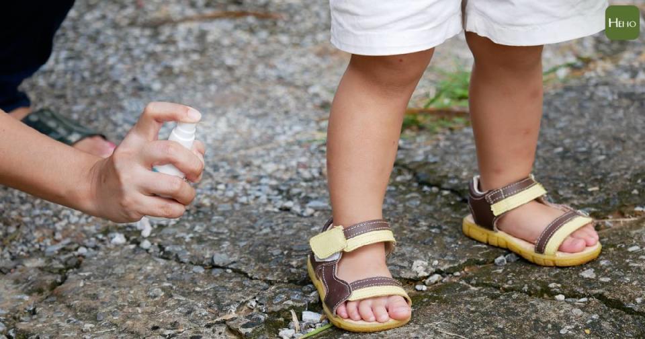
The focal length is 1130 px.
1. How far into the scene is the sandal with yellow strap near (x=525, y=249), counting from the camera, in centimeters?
It's roughly 108.1 centimeters from the lens.
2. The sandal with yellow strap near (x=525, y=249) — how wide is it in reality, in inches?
About 2.8 inches, judging by the image.
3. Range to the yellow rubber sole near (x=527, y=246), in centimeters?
108.2 centimeters or so.
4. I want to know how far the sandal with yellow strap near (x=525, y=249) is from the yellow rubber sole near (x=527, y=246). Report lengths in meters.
It comes to 0.004 meters.
